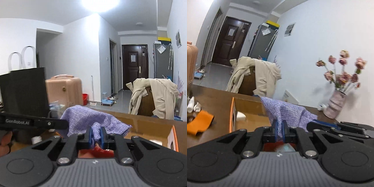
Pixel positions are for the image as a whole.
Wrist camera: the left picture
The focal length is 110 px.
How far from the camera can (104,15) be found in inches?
99.72

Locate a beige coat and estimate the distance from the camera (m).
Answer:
(154, 94), 0.970 m

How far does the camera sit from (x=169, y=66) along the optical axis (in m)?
2.23

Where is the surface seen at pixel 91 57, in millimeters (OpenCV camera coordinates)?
(-60, -980, 2822)

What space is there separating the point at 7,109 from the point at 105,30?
340.7 cm

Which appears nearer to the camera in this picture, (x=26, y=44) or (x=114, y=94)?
(x=26, y=44)

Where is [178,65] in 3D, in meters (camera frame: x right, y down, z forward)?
(1.791, -0.662, 1.688)

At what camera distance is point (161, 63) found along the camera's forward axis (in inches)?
91.99

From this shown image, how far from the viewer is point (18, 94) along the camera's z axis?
0.34 metres

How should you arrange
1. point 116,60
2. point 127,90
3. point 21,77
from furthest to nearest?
1. point 127,90
2. point 116,60
3. point 21,77

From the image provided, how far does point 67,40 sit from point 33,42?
111.6 centimetres

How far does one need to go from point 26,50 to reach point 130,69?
3.96 metres

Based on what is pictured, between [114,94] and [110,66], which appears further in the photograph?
[114,94]

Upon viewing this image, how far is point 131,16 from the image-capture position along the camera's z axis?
2.49 m

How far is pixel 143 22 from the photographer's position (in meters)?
2.70

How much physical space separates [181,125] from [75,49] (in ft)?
10.32

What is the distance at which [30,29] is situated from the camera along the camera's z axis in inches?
82.82

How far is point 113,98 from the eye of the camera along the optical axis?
3.29 m
